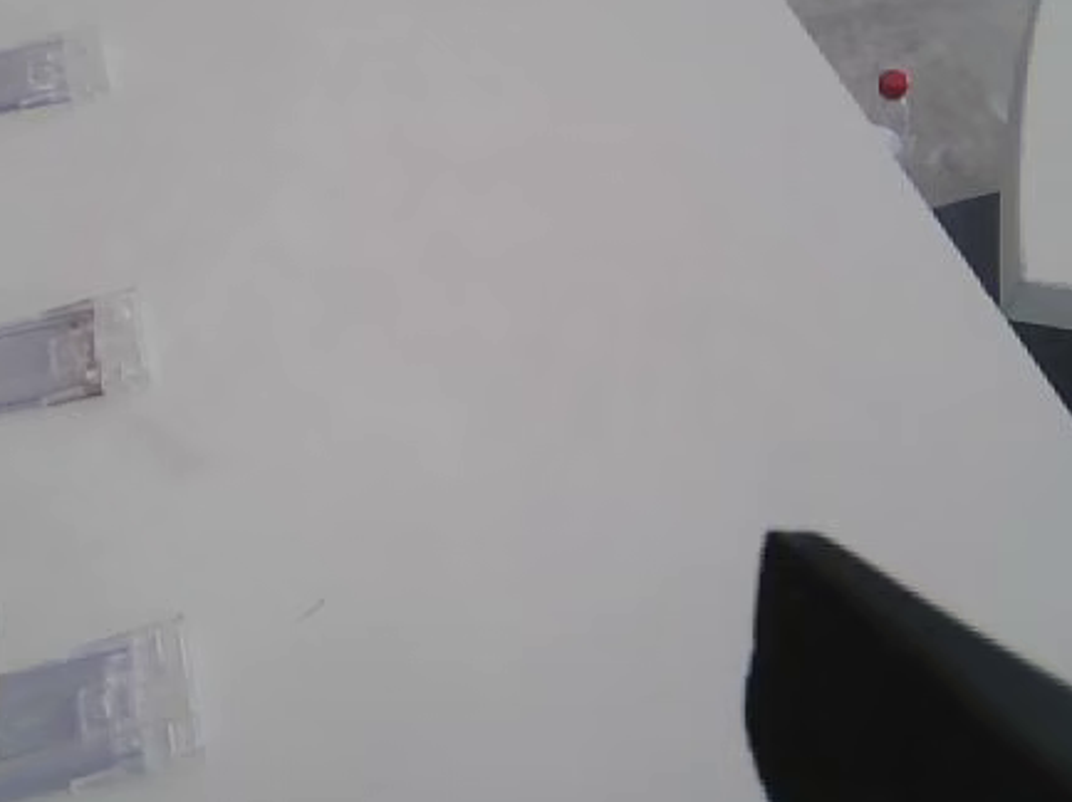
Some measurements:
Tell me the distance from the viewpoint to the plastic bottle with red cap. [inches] 56.1 inches.
